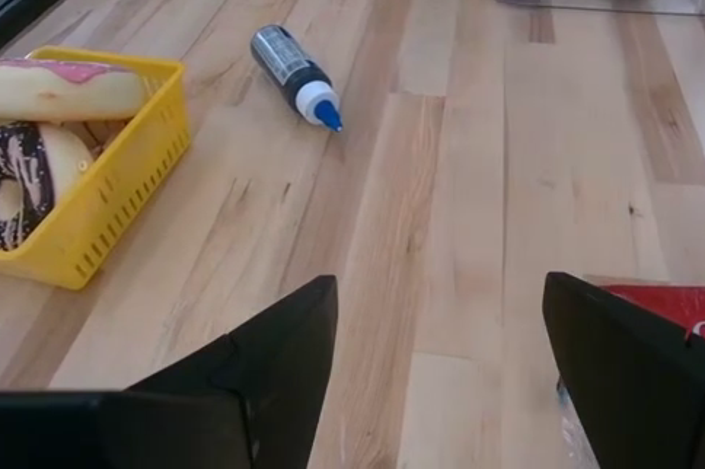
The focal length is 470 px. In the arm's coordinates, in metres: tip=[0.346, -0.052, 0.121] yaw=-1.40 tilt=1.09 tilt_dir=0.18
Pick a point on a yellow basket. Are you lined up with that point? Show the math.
Yellow basket: at (61, 252)
Going straight down, the gripper lands at: (437, 456)
Offset right in the picture ≈ -0.187 m
Offset up in the picture ≈ 0.086 m
Picture right, in the arm's axes = (cos(yaw), sin(yaw)) = (cos(-1.40), sin(-1.40)) = (0.170, -0.985)
Picture up, in the arm's axes = (-sin(yaw), cos(yaw)) = (0.985, 0.170)
Move = offset right · picture right + offset up · picture up = -0.187 · (0.170, -0.985) + 0.086 · (0.985, 0.170) = (0.053, 0.199) m
New position = tip + move = (0.346, -0.052) + (0.053, 0.199) = (0.399, 0.147) m
Length of the move = √(0.053² + 0.199²) = 0.206 m
Lined up (within 0.02 m)? 0.206 ≥ 0.02, so no
